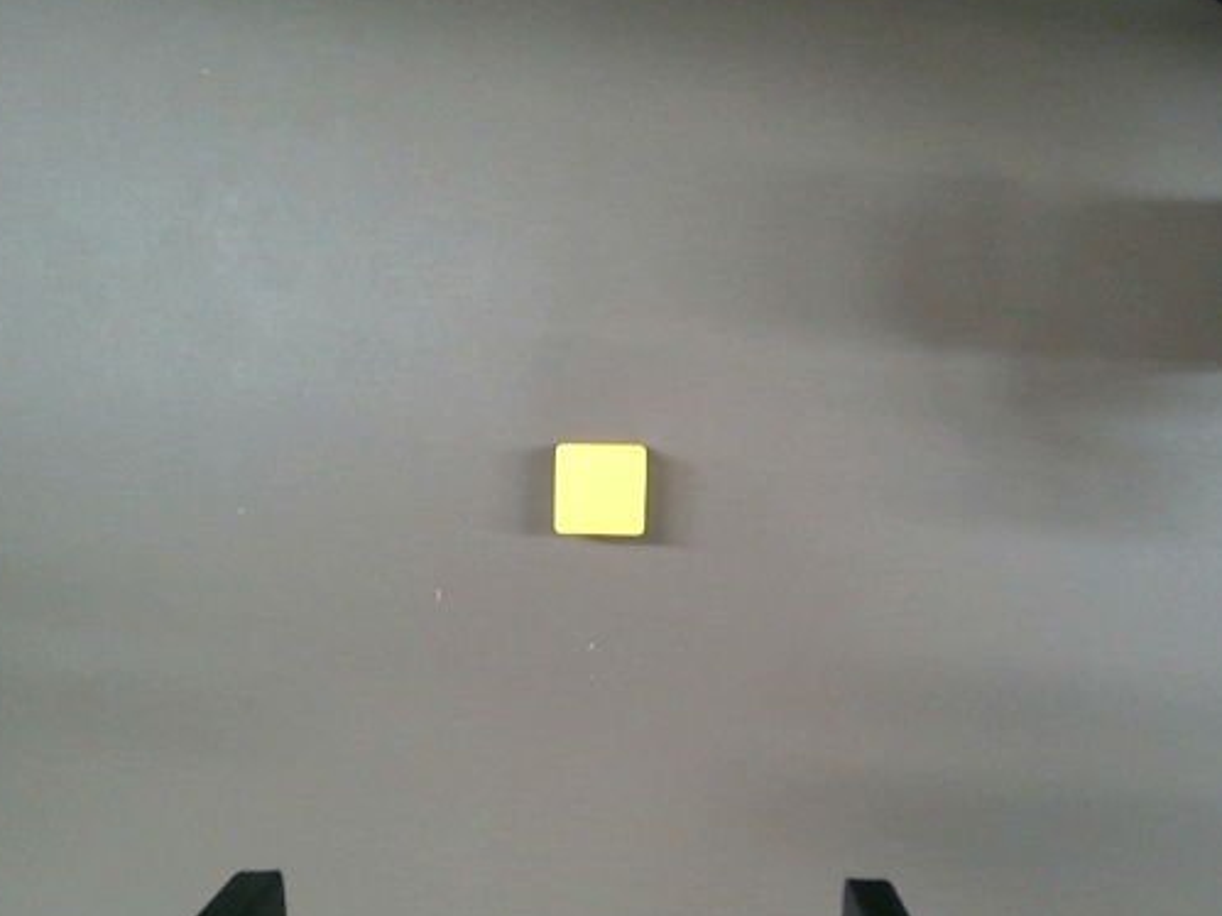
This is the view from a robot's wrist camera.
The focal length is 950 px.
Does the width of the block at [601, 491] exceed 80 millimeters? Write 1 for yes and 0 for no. 0
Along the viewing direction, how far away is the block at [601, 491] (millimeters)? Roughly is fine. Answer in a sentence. The block at [601, 491] sits 519 millimeters from the camera.
